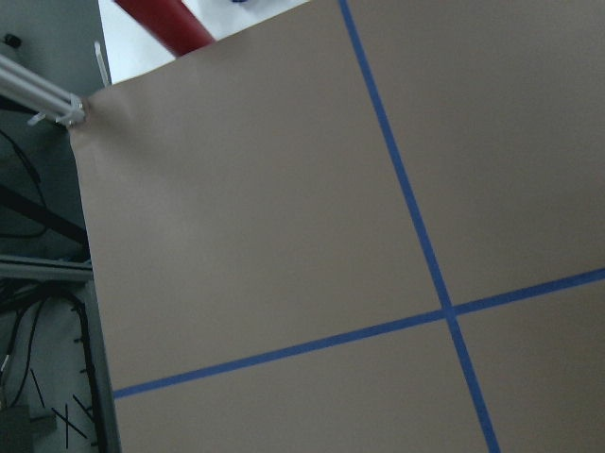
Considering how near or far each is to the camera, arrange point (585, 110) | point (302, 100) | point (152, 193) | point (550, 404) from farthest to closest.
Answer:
point (152, 193), point (302, 100), point (585, 110), point (550, 404)

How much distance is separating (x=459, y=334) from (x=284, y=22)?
41.0 cm

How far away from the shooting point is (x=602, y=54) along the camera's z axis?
430 mm

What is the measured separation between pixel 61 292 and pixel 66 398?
0.329 meters

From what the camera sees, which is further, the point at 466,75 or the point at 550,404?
the point at 466,75

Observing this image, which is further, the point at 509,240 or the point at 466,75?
the point at 466,75

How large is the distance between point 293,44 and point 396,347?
366 millimetres

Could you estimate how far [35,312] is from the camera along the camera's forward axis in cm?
142.6

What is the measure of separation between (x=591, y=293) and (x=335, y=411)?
0.884ft

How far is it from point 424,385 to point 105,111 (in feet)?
1.698

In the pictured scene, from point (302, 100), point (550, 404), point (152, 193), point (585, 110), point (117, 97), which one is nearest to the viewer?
point (550, 404)

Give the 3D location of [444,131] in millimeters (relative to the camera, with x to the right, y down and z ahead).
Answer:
(149, -103, 462)

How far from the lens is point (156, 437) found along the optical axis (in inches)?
19.62

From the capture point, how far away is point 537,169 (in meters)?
0.432

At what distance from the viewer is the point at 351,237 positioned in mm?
472

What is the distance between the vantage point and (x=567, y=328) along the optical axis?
405 millimetres

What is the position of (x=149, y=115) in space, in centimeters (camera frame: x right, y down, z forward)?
(-19.7, -14.7, 56.7)

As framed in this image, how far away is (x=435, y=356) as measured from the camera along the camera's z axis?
1.417 feet

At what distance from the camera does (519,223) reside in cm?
42.9

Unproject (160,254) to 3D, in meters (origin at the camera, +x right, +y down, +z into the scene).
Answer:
(-0.173, 0.031, 0.532)

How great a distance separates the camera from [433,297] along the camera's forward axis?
44.0 centimetres

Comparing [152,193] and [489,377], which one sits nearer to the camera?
[489,377]

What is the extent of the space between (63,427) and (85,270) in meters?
0.486
